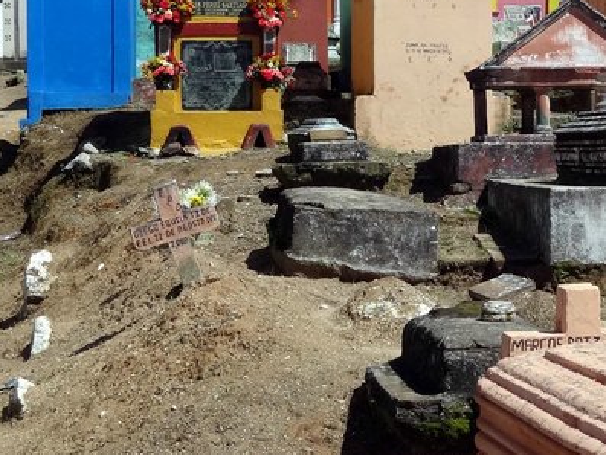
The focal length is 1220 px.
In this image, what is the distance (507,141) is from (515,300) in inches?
122

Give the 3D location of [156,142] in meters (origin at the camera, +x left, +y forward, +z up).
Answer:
(1.50, 12.82, 0.88)

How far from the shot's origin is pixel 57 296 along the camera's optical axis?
344 inches

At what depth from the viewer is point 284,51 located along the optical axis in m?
16.0

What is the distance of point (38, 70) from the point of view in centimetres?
1569

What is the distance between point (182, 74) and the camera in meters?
12.8

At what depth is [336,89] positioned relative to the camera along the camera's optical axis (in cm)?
1556

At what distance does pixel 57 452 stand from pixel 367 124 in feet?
26.1

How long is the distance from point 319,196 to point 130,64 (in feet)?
26.2

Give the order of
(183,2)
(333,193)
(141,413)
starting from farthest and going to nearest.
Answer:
(183,2)
(333,193)
(141,413)

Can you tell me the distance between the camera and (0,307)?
29.9ft

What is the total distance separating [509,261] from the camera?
8.28m

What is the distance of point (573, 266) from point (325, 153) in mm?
3023

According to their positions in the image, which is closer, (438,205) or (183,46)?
(438,205)

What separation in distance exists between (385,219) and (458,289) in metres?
0.67

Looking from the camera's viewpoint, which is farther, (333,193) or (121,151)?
(121,151)

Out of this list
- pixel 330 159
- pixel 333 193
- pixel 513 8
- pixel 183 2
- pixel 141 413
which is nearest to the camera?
pixel 141 413

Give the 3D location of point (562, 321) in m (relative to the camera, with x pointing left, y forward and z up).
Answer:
(-0.95, 4.47, -0.35)

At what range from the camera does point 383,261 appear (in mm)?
8029

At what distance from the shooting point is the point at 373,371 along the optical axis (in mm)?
5425

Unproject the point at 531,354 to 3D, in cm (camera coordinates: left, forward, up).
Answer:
(-69, 367, -39)

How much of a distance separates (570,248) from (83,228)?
431 cm

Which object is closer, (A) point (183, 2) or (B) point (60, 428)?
(B) point (60, 428)
